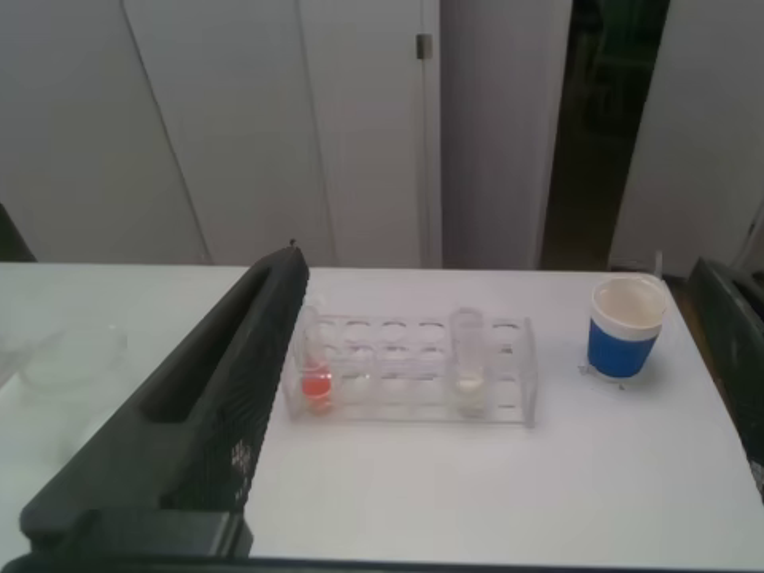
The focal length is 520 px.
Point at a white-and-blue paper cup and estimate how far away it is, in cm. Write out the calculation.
Location: (629, 300)
Edge pixels: (622, 377), (631, 276)
Size in pixels = √((631 - 622)² + (377 - 276)²) = 101 px
True size ≈ 10.4 cm
Depth = focal length × true size / size in pixels = 520 × 10.4 / 101 = 53.5 cm
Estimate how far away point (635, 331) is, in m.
0.482
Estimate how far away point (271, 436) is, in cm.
48.8
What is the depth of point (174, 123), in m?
1.322
